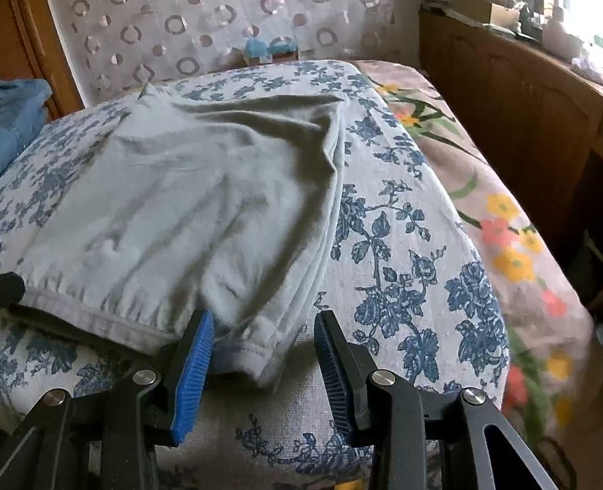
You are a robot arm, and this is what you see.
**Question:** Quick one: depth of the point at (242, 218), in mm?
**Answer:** 182 mm

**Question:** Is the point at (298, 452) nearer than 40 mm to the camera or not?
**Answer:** no

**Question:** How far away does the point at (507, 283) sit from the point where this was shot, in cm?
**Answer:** 42.9 cm

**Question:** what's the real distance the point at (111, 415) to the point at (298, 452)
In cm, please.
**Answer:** 7.6 cm

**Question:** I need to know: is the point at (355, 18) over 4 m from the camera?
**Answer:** no

